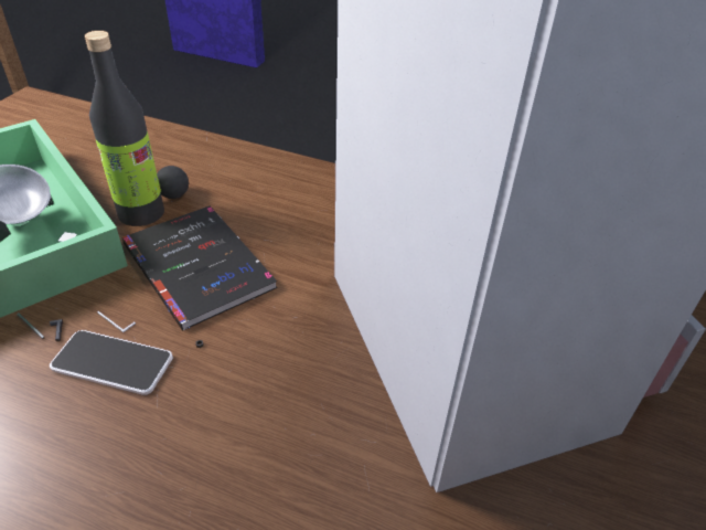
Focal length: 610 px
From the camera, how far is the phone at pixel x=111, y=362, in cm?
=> 78.8
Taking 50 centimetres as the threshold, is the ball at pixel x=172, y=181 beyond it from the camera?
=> yes
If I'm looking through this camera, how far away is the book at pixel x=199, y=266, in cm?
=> 91.8
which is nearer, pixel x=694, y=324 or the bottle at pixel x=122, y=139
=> pixel x=694, y=324
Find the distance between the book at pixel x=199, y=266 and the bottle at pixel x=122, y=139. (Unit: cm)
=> 21.6
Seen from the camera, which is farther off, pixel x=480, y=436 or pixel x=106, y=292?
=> pixel x=106, y=292
